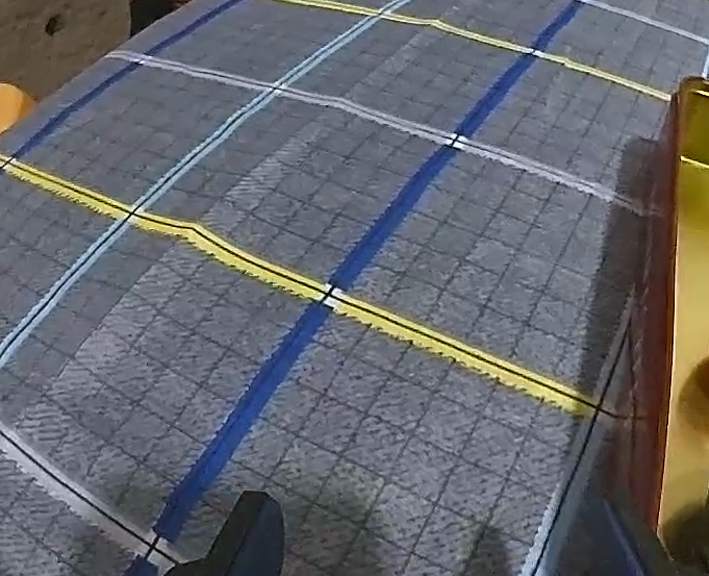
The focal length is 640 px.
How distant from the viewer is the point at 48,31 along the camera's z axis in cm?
132.5

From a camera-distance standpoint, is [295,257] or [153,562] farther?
[295,257]

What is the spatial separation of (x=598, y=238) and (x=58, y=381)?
0.217 m

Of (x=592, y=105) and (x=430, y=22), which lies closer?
(x=592, y=105)

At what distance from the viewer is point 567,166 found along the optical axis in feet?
0.921

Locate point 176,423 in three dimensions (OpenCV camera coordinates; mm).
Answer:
(-59, 43, 202)

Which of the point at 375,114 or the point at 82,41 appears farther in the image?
the point at 82,41

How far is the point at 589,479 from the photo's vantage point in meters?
0.181

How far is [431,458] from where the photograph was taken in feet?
0.623

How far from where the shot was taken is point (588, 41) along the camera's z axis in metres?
0.367

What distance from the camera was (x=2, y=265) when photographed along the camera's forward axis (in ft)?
0.840

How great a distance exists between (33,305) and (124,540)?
112 millimetres

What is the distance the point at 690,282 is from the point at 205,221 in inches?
7.87

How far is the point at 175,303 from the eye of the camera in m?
0.235

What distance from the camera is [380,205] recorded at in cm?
26.6

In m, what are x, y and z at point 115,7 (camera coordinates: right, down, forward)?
(-0.620, -0.710, 1.436)

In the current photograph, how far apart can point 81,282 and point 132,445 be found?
0.268ft
